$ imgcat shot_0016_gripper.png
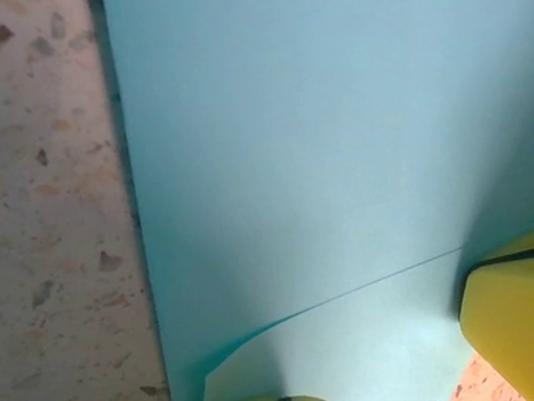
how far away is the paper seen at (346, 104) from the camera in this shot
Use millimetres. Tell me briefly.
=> About 87 mm from the camera.
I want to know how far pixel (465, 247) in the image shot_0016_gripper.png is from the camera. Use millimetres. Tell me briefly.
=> Maybe 109 mm.
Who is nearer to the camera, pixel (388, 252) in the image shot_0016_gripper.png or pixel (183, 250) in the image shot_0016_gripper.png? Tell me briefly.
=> It's pixel (183, 250) in the image shot_0016_gripper.png.
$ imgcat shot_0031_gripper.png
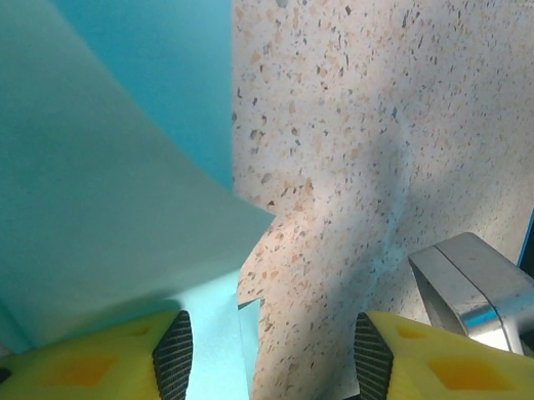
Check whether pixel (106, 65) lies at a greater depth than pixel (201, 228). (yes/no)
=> no
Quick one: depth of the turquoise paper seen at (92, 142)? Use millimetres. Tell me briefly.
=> The turquoise paper seen at (92, 142) sits about 69 mm away.
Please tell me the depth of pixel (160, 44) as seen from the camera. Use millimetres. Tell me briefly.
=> Roughly 72 mm.
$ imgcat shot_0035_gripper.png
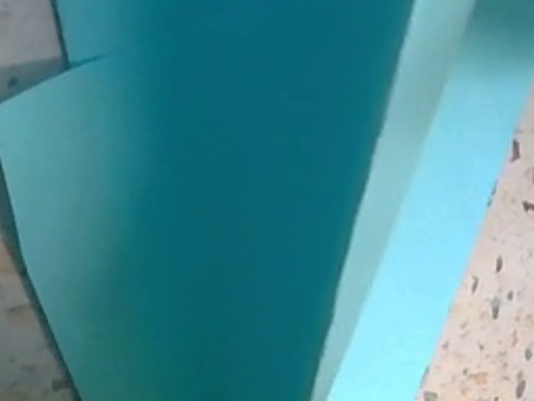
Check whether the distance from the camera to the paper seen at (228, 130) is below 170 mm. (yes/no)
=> yes
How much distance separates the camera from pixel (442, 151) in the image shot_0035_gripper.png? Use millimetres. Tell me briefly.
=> That's 119 mm.
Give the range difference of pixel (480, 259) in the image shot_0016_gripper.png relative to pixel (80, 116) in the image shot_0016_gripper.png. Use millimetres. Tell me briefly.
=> Pixel (480, 259) in the image shot_0016_gripper.png is farther by 45 mm.
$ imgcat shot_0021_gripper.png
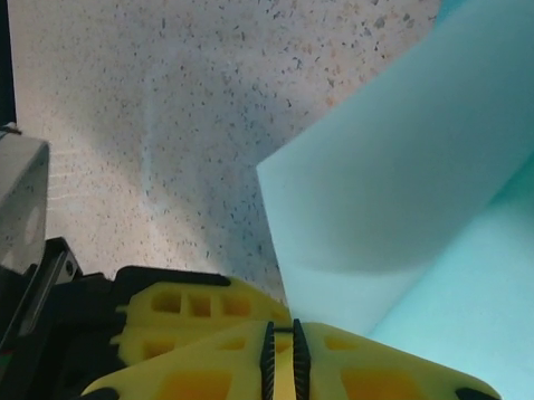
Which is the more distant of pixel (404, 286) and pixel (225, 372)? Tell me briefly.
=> That's pixel (404, 286).
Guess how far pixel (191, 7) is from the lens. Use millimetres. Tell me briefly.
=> 207 mm.
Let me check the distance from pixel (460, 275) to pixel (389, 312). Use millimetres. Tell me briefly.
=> roughly 30 mm
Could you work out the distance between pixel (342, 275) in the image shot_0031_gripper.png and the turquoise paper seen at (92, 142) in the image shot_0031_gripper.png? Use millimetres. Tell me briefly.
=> About 109 mm.
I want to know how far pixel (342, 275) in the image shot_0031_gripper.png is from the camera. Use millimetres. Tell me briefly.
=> Maybe 153 mm.
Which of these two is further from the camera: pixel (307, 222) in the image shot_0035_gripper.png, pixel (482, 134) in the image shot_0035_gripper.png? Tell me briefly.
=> Pixel (482, 134) in the image shot_0035_gripper.png is the more distant one.
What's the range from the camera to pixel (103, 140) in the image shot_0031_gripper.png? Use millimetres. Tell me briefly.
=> Its depth is about 70 mm.
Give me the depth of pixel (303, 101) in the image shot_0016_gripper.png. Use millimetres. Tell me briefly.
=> Depth: 83 mm.
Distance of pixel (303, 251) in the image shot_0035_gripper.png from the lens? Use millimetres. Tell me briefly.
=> 103 mm.
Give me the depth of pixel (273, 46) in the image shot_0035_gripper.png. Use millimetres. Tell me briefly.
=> Roughly 99 mm from the viewpoint.
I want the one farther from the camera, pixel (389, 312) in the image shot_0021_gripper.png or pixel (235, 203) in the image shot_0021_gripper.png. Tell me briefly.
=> Pixel (235, 203) in the image shot_0021_gripper.png, by depth.
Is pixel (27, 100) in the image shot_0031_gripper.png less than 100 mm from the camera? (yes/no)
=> yes
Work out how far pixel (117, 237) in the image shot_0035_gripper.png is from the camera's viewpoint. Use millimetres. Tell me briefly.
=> It's roughly 86 mm from the lens.
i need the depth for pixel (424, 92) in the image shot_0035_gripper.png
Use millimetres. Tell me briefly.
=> 116 mm, roughly.
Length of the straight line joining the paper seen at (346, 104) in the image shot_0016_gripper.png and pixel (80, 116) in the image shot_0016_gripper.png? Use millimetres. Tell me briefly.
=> Close to 41 mm.
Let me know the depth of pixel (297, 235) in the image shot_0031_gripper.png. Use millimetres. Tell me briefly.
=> Close to 123 mm.
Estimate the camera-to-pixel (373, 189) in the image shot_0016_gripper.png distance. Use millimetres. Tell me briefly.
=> Roughly 93 mm from the viewpoint.
